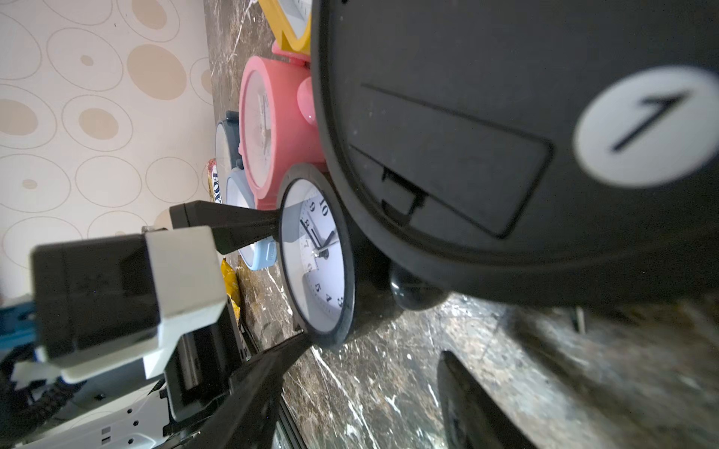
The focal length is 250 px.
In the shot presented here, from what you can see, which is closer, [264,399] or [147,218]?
[264,399]

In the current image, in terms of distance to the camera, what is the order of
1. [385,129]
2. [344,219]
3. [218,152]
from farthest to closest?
1. [218,152]
2. [344,219]
3. [385,129]

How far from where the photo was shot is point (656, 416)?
0.070 m

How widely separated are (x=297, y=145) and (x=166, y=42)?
0.642 metres

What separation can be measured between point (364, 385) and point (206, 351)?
113 mm

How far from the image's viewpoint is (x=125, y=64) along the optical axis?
53.3cm

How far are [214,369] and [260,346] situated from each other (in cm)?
34.2

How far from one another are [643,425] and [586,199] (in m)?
0.082

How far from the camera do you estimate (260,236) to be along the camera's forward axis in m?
0.202

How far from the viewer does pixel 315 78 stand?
9.4cm

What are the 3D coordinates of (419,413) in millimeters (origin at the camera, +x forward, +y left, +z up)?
(145, -36, -103)

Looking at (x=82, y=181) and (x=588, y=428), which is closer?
(x=588, y=428)

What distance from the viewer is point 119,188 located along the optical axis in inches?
22.00

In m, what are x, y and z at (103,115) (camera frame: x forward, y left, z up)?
(0.526, 0.535, 0.210)

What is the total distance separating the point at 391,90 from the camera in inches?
2.61

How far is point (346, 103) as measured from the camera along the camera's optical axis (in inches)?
3.27

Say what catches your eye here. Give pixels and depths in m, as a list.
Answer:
- bigger black clock (506,136): 0.045 m

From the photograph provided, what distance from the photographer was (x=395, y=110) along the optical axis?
0.217 feet
